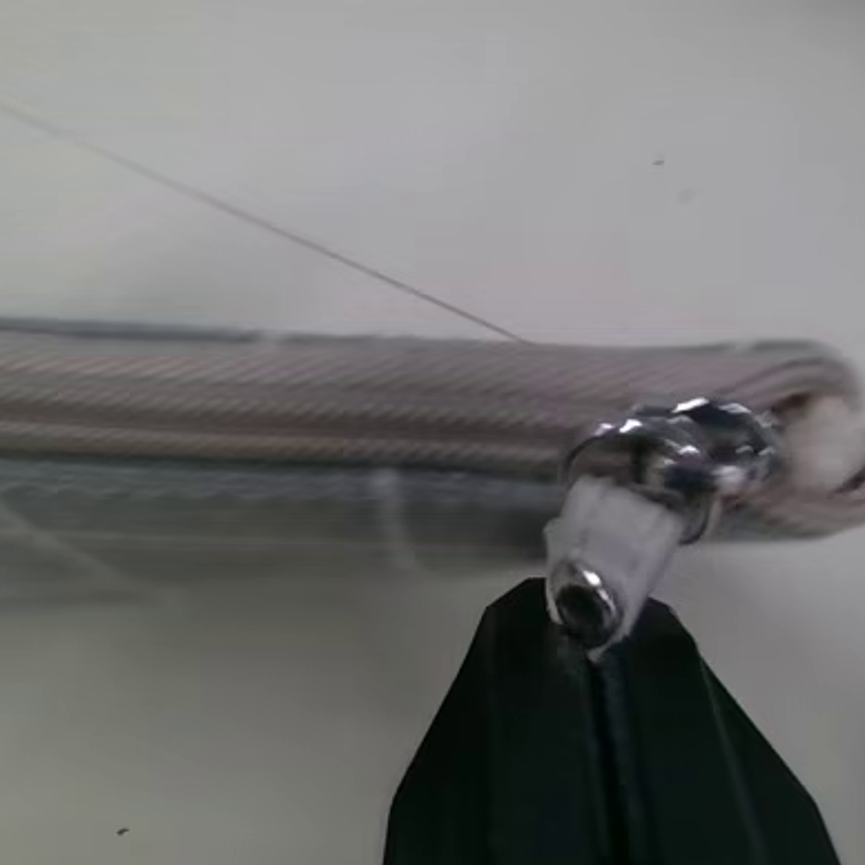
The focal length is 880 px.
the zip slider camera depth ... 0.075 m
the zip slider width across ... 0.013 m
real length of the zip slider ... 0.024 m
